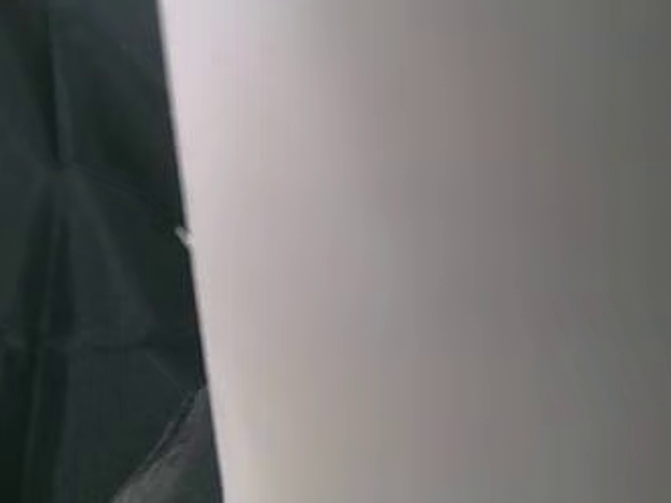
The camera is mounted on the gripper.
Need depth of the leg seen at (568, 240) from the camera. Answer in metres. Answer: 0.046 metres
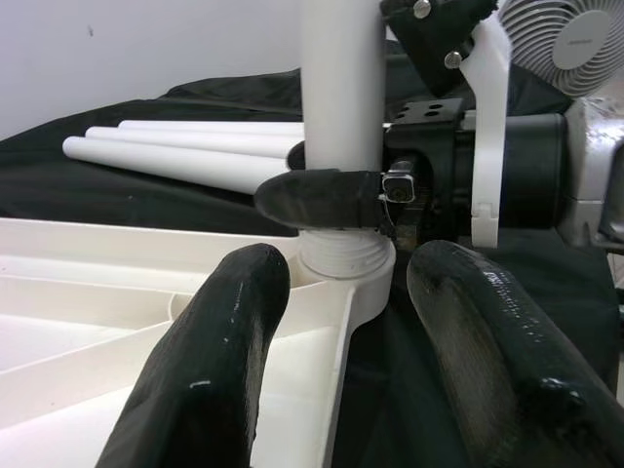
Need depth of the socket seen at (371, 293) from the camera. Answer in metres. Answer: 0.198 metres
